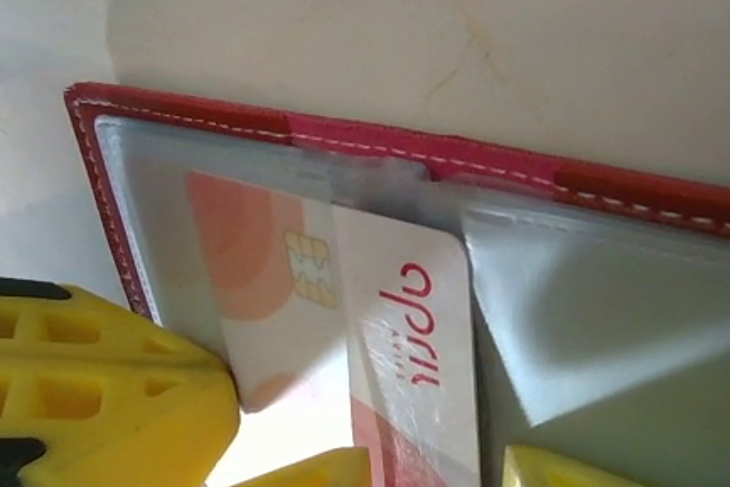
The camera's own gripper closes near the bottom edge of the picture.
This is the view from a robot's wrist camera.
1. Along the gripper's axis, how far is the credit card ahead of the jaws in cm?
1.0
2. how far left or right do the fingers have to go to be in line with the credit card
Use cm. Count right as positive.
-0.6
